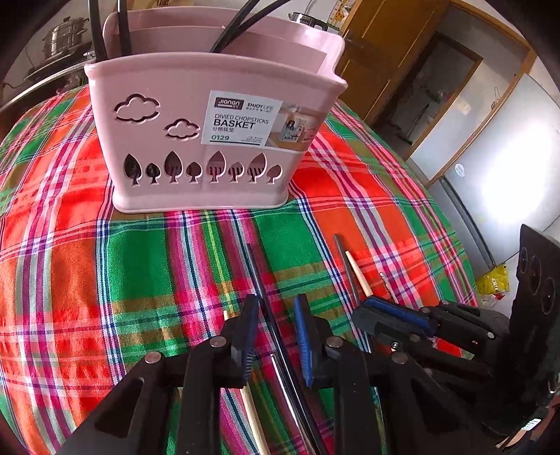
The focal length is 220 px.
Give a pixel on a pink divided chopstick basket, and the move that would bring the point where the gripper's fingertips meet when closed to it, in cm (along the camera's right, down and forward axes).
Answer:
(195, 139), offset (-4.6, -9.4, -2.7)

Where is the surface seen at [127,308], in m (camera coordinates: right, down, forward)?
(-0.086, 0.036, 0.098)

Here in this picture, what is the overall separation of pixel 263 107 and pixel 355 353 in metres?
0.122

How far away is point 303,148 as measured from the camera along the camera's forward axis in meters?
0.131

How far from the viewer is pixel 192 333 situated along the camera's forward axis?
4.22 inches

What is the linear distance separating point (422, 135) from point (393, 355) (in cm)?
300.0

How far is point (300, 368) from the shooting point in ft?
0.379

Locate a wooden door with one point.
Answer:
(384, 53)

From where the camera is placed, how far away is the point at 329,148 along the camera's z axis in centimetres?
25.3

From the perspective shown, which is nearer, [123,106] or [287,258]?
[123,106]

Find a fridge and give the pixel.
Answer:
(506, 157)

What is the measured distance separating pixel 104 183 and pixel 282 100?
15.0cm

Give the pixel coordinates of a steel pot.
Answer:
[64,35]

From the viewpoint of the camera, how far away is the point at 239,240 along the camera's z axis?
0.479 ft

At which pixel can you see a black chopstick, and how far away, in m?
(259, 285), 0.135 m

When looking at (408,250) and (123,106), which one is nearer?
(123,106)

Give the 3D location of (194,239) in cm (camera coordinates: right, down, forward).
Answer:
(-5.5, -0.4, 13.5)

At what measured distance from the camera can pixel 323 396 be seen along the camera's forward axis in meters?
0.110

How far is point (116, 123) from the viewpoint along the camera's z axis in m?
0.075

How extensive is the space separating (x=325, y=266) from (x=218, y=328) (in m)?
0.089

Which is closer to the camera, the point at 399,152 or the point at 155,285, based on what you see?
the point at 155,285

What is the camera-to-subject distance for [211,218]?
14.7 centimetres
